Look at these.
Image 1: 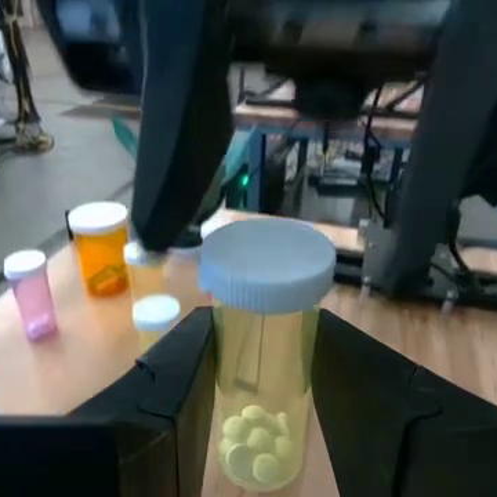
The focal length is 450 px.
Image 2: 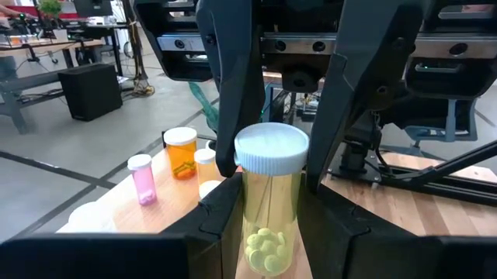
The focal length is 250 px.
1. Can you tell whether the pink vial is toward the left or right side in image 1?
left
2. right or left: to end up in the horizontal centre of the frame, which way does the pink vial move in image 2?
right
